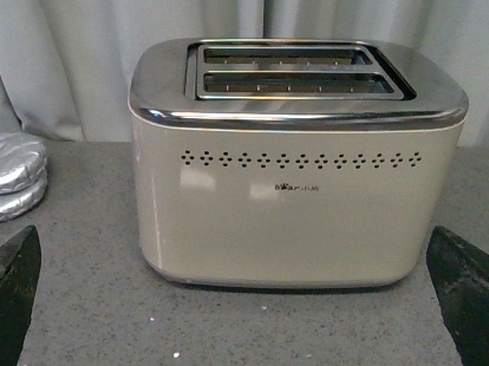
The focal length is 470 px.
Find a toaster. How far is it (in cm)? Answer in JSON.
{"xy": [294, 156], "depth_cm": 32.9}
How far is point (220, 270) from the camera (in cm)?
39.3
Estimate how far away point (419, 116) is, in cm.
32.1
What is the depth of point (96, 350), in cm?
36.4
